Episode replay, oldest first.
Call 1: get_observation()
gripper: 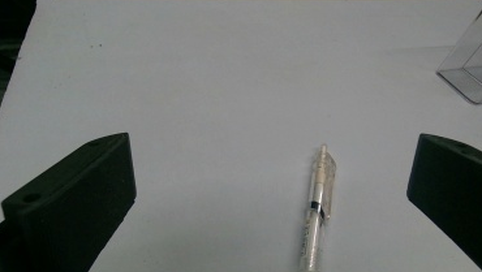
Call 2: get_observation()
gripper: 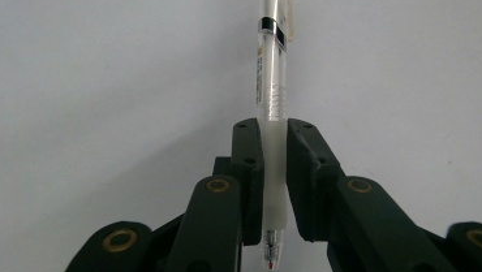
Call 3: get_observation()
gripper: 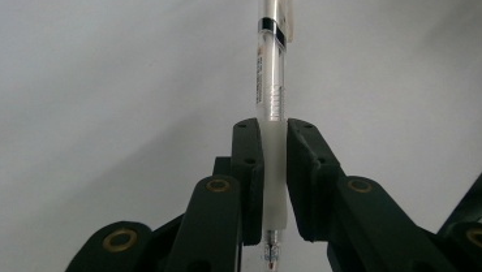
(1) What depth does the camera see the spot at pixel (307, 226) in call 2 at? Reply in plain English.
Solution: Close to 8.3 cm.
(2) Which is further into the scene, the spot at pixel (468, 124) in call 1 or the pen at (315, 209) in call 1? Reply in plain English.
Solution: The spot at pixel (468, 124) in call 1, it's more distant.
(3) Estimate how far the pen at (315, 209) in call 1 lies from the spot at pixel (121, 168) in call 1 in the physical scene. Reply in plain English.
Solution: Around 13.1 cm, point to point.
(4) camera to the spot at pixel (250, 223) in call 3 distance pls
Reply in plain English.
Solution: About 8.0 cm.
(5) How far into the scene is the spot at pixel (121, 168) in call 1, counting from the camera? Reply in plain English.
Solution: Estimated at 8.4 cm.
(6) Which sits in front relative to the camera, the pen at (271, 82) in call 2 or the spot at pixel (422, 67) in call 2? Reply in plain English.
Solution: It's the pen at (271, 82) in call 2.
